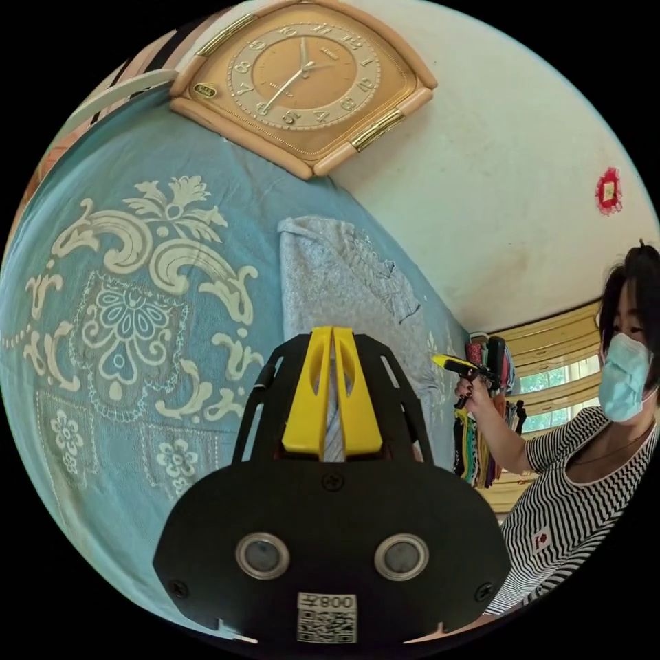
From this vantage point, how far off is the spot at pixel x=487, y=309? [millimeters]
Somewhere near 1061 millimeters.
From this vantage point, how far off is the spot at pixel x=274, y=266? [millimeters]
Somewhere near 221 millimeters.
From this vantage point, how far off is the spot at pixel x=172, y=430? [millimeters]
Somewhere near 111 millimeters.
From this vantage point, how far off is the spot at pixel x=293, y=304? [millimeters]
Somewhere near 218 millimeters.
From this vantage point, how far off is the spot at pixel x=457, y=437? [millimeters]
Somewhere near 680 millimeters.
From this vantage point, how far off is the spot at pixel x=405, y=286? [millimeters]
Somewhere near 479 millimeters.
